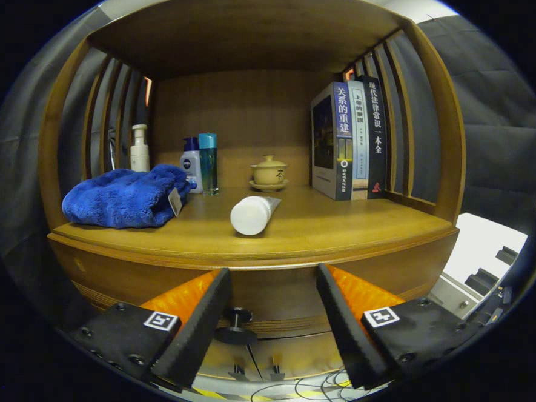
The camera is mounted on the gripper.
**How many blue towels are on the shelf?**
One

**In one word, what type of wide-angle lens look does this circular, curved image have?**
Fisheye

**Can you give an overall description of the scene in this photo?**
A wooden shelf unit holds a blue towel, several toiletry containers, a pale yellow lidded cup and some upright books. A white tube lies on its side near the front of the shelf. Two dark gripper fingers with orange parts reach in from the bottom of the view.

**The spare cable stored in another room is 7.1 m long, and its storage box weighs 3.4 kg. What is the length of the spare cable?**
The spare cable is 7.1 m long.

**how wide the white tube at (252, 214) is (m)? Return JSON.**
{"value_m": 0.036}

